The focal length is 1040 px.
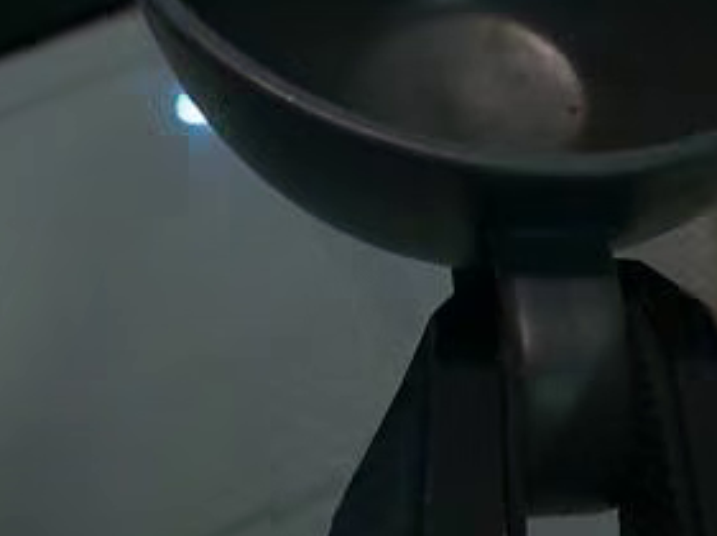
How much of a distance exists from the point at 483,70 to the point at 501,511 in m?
0.11

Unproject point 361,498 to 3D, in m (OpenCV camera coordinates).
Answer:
(0.000, 0.018, 0.083)

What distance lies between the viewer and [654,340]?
0.09 metres

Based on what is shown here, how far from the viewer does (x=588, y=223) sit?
0.09 m

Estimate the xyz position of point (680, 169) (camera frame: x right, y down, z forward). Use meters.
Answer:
(0.028, -0.008, 0.088)

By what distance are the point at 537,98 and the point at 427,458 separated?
9.7 centimetres

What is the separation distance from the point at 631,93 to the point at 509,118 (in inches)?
0.78

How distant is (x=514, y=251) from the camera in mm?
94

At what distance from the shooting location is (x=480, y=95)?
0.17 m

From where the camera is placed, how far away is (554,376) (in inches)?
3.34

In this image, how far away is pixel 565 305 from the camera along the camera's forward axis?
0.09m

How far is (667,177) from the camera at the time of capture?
88 mm

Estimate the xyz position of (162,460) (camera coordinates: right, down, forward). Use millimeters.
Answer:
(-170, 165, 926)

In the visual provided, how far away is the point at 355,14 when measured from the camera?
173 mm

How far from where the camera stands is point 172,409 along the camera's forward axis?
0.94m
